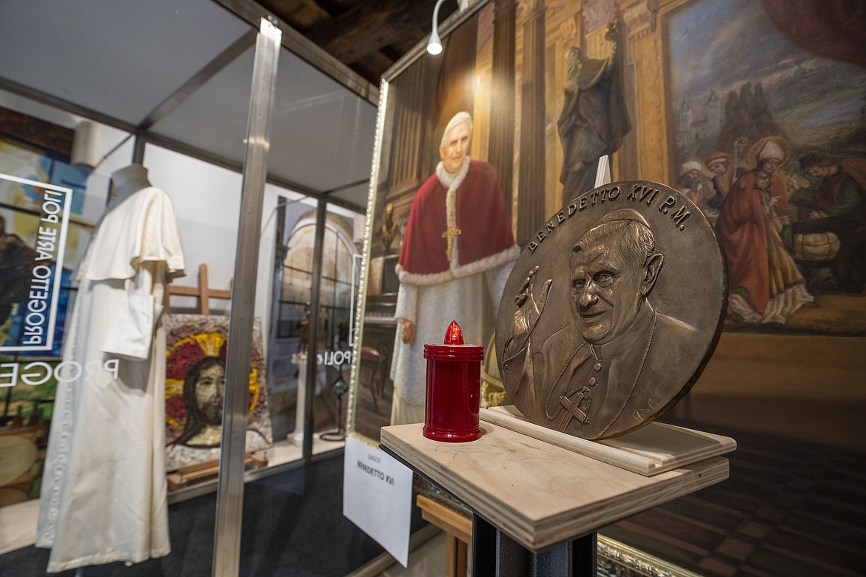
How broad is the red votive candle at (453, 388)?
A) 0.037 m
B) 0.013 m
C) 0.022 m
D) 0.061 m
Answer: D)
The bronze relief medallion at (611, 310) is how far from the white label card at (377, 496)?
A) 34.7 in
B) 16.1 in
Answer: A)
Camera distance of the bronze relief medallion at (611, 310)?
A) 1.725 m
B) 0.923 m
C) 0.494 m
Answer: C)
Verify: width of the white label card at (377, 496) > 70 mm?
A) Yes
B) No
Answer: A)
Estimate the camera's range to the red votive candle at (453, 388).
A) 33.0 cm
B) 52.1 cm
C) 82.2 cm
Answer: B)
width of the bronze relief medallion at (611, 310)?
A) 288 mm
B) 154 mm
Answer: A)
